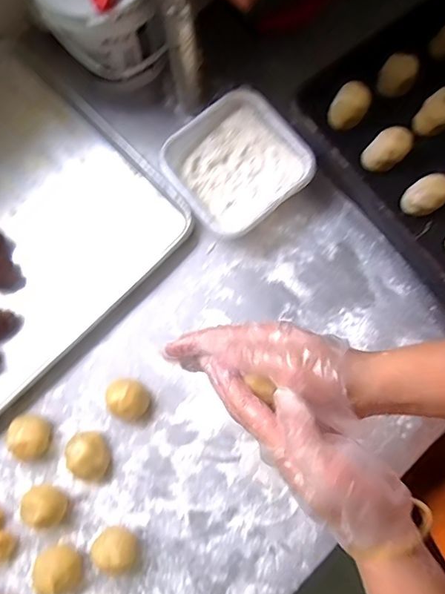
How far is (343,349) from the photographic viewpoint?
0.36 metres

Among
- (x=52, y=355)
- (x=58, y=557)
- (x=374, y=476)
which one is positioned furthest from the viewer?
(x=52, y=355)

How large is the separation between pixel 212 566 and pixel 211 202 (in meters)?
0.44

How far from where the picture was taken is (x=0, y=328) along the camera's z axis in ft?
1.93

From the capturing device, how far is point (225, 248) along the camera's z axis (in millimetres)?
622

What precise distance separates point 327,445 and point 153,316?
33.5 centimetres

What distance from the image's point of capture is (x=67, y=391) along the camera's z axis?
23.47 inches

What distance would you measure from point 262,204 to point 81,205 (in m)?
0.26

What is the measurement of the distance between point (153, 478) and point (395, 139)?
488 mm

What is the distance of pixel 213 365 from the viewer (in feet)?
1.27

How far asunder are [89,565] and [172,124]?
57.2cm

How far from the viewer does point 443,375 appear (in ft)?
1.14

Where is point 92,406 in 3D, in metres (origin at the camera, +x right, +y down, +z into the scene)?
(-0.161, 0.135, 0.590)

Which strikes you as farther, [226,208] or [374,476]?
[226,208]

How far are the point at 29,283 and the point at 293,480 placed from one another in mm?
451

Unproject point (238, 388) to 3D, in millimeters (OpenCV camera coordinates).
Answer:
(13, 72, 373)

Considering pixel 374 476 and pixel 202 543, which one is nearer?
pixel 374 476

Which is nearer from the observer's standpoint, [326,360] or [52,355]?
[326,360]

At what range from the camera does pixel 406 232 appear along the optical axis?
0.54 meters

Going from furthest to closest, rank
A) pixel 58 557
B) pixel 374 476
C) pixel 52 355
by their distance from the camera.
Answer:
pixel 52 355
pixel 58 557
pixel 374 476

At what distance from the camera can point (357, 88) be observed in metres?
0.54

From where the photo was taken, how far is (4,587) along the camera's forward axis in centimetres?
55.1

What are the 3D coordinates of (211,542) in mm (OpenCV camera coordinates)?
(-13, 283, 560)
